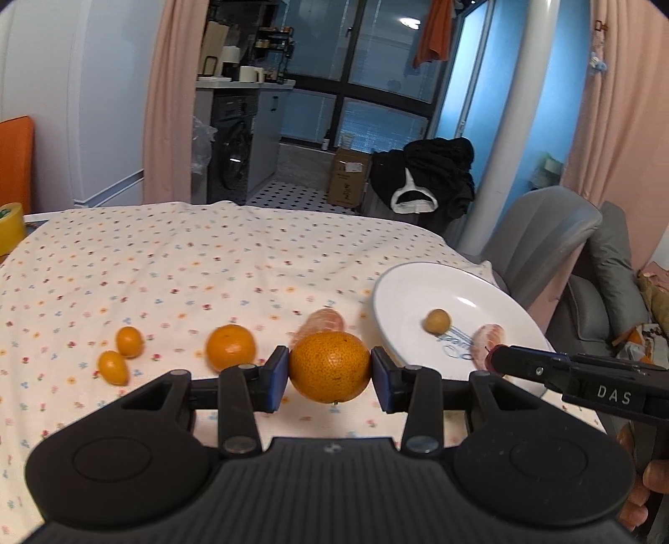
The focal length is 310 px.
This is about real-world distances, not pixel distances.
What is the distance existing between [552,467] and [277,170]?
2916mm

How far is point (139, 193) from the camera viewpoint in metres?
0.979

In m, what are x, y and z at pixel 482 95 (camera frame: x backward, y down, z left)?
(-1.436, -1.085, -0.881)

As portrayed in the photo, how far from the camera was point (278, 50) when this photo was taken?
2.100 metres

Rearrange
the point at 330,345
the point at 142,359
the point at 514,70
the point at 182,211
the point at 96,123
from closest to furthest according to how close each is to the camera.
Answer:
1. the point at 330,345
2. the point at 142,359
3. the point at 182,211
4. the point at 96,123
5. the point at 514,70

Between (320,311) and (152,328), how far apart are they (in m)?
0.159

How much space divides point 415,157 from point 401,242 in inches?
31.78

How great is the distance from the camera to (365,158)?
2385 millimetres

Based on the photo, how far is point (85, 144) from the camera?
2.045ft

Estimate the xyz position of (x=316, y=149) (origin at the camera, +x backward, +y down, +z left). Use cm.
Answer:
(-259.9, -116.4, 13.8)

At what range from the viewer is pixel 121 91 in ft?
2.226

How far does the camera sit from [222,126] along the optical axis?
4.740 ft

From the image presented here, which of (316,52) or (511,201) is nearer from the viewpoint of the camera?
(511,201)

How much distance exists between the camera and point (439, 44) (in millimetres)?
1447

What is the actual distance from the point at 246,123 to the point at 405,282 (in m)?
1.800

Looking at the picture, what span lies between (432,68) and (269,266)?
267.9 cm

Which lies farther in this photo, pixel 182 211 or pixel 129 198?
pixel 129 198

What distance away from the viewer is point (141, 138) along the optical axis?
2.912 feet

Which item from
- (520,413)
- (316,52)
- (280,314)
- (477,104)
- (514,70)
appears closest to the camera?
(520,413)

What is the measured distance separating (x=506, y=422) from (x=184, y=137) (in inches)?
52.05

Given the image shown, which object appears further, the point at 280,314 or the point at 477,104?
the point at 477,104

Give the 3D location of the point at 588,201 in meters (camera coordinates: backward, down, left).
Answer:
(-0.783, -0.273, -0.892)

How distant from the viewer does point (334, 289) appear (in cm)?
33.8
